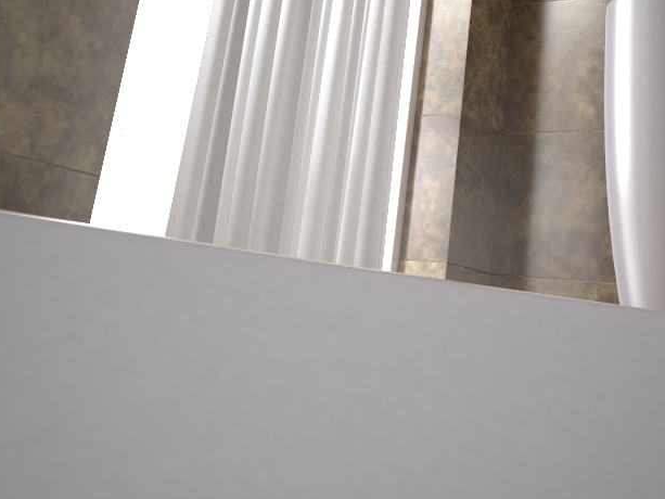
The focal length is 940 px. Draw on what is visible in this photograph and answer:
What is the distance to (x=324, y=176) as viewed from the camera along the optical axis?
1840 mm

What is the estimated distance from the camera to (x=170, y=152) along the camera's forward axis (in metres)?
2.74

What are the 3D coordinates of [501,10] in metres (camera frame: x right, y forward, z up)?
(0.45, 2.44, 0.63)

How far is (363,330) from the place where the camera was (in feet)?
1.54

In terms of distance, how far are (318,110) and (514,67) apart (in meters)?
0.80

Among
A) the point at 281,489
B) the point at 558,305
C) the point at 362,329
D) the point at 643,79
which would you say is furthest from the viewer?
the point at 643,79

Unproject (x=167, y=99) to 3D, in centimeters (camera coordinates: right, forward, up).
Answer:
(-49, 278, 44)

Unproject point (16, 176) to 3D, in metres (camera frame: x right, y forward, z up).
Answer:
(-0.46, 1.41, 0.11)

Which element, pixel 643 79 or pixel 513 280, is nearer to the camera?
pixel 643 79

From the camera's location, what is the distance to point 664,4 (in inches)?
68.3

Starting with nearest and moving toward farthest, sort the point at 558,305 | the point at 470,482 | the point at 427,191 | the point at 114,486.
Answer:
the point at 114,486, the point at 470,482, the point at 558,305, the point at 427,191

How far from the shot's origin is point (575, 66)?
234 centimetres

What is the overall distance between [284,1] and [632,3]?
70 centimetres

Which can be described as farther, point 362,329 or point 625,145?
point 625,145

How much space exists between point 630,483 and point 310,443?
0.48 ft

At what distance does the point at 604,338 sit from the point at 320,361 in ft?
0.50

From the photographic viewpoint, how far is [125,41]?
1524mm

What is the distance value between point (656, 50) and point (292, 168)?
73 centimetres

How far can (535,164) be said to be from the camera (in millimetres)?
2382

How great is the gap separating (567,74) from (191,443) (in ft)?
6.93

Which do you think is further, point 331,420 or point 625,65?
point 625,65

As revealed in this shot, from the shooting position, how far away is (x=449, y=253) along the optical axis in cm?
228

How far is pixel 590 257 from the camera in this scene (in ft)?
7.42
